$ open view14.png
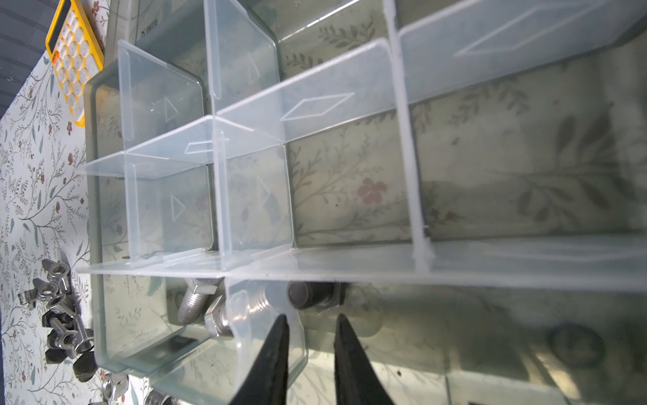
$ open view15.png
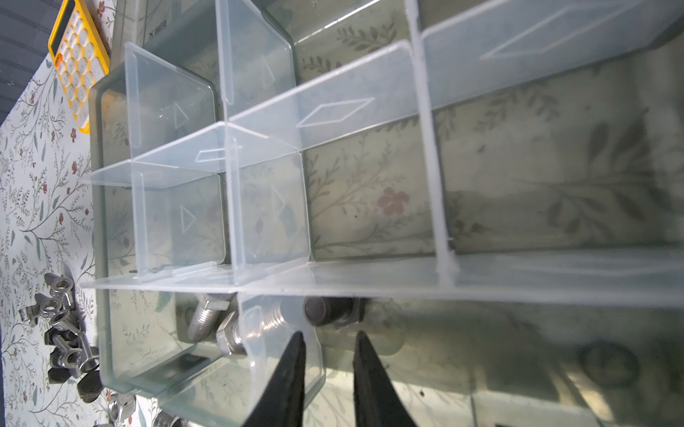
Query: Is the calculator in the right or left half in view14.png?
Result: left
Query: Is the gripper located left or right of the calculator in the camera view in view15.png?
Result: right
